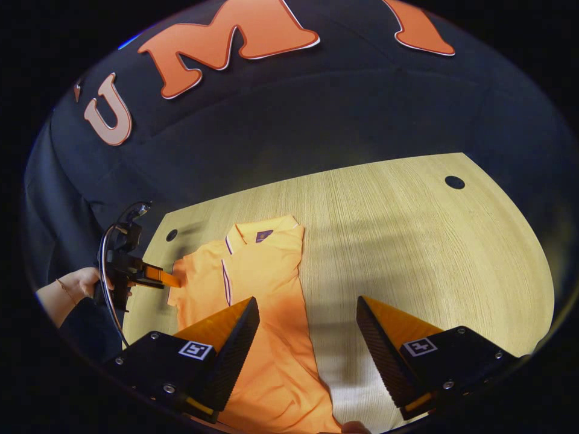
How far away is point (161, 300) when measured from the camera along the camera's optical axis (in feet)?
1.201

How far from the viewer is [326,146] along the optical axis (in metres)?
0.441

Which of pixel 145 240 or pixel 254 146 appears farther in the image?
pixel 145 240

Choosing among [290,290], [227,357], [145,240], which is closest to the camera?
[227,357]

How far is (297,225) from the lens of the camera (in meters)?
0.396

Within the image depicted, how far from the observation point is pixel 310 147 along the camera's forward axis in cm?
44.7

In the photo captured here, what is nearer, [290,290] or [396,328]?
[396,328]

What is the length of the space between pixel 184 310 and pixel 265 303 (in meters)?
0.200

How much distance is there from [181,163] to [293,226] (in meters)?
0.386

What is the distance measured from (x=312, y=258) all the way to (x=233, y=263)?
162 millimetres

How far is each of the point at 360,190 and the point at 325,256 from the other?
201 millimetres

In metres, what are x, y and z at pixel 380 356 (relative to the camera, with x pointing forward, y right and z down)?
(0.072, 0.049, 0.088)

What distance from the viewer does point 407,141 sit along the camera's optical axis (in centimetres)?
39.2

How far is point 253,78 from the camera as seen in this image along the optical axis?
28.4cm

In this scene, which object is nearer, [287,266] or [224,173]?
[287,266]

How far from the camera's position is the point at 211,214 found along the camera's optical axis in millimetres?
557

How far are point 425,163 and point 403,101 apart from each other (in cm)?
20.3

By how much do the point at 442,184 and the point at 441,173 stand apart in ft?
0.152

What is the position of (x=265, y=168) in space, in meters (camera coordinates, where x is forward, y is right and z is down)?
(0.511, -0.068, -0.150)

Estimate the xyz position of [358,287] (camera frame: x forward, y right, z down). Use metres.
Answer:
(0.261, 0.103, 0.121)

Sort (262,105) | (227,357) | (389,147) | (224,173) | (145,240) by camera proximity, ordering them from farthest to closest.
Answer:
(145,240) → (224,173) → (389,147) → (262,105) → (227,357)

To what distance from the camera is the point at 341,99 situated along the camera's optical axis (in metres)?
0.319

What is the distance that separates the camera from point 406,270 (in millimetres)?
248
